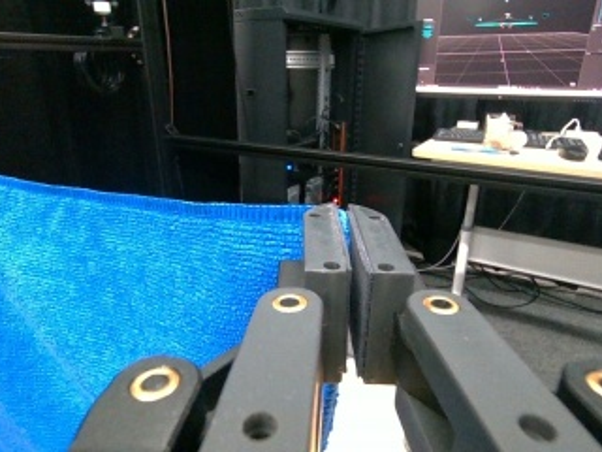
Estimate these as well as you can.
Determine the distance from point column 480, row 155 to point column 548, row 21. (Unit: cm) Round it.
About 54 cm.
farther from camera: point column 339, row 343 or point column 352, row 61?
Point column 352, row 61 lies farther out.
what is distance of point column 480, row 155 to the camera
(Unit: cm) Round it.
About 110 cm.
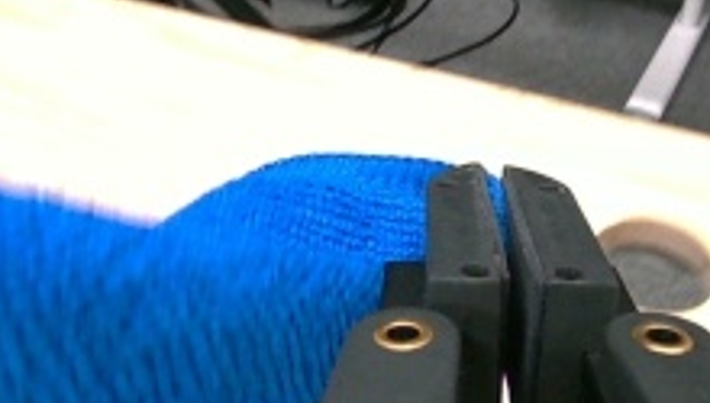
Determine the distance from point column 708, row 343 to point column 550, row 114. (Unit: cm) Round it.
About 28 cm.
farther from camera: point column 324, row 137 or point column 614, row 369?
Point column 324, row 137 lies farther out.
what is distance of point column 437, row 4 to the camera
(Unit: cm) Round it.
About 162 cm.
